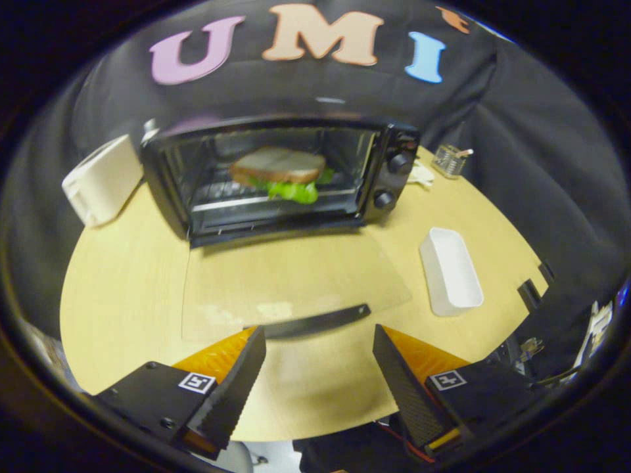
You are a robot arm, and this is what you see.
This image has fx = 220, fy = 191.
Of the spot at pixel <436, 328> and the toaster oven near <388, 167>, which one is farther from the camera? toaster oven near <388, 167>
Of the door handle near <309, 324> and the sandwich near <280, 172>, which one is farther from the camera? sandwich
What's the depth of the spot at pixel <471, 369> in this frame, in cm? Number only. 5.6
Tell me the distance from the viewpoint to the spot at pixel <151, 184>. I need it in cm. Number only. 19.1
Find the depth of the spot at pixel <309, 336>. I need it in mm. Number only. 211
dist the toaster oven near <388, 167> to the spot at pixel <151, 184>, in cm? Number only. 29.9
